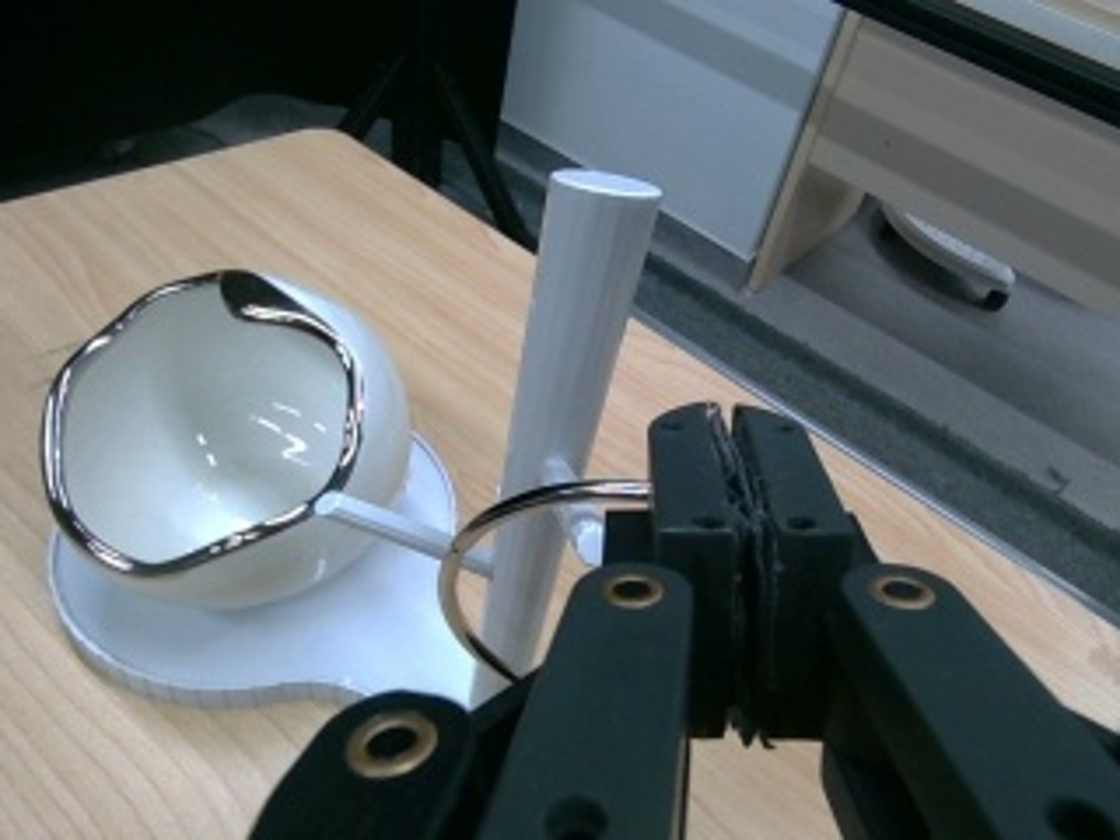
Hey, the place where the bowl at pixel (225, 414) is: how would the white base plate at pixel (351, 638) have to move to get there, in the camera's left/right, up/down and forward/back? I need it in cm.
=> left 7, up 9, forward 2
Does the bowl at pixel (225, 414) measure narrower than 30 centimetres?
=> yes
